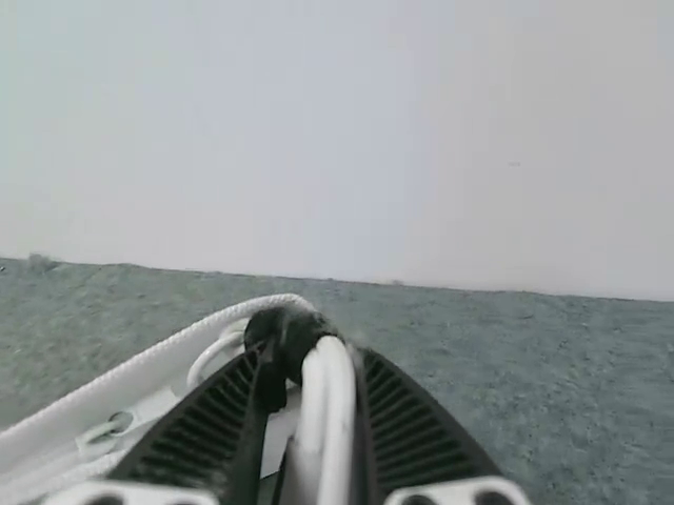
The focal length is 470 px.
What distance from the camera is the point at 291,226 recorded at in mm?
464

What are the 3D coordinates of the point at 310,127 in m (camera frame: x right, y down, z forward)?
(-0.032, -0.109, 0.411)

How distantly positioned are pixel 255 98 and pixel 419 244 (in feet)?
0.652

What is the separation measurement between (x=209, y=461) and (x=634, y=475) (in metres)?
0.289

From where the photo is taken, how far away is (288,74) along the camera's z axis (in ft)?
1.280

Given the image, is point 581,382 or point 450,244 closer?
point 581,382

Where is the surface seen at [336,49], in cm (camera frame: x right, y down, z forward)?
(-0.8, -16.2, 37.9)

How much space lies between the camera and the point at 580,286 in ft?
1.466

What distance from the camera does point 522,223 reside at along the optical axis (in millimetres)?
430

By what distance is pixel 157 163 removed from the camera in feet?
1.481

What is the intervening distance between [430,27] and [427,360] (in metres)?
0.256

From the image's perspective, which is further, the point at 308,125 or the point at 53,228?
the point at 53,228

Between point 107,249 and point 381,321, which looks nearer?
point 381,321

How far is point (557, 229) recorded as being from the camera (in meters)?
0.426

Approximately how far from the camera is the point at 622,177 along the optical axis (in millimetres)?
394

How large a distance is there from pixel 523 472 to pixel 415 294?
0.182m

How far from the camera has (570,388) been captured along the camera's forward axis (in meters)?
0.335
